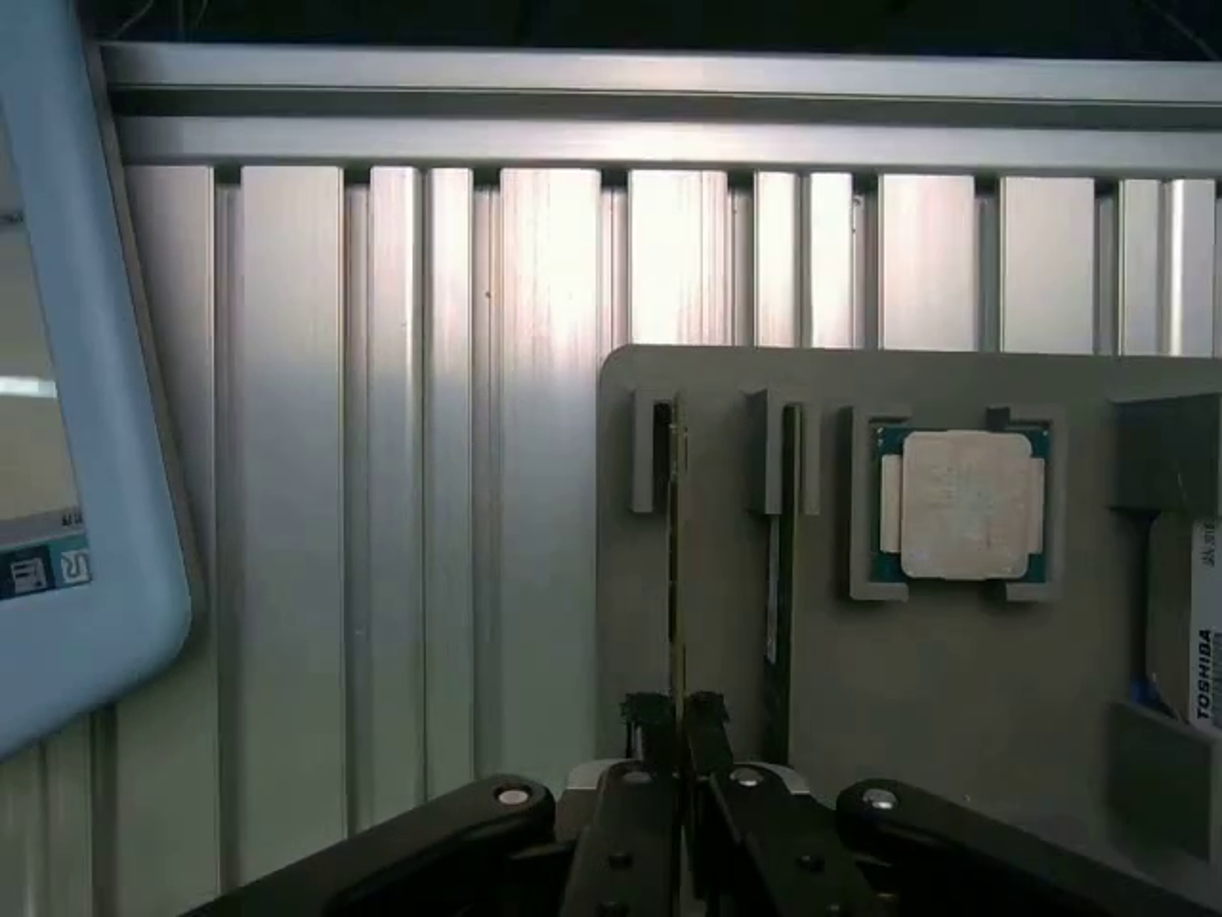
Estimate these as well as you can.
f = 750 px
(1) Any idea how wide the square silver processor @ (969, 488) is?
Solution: The square silver processor @ (969, 488): about 48 mm.
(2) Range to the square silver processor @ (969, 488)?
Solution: Estimated at 218 mm.
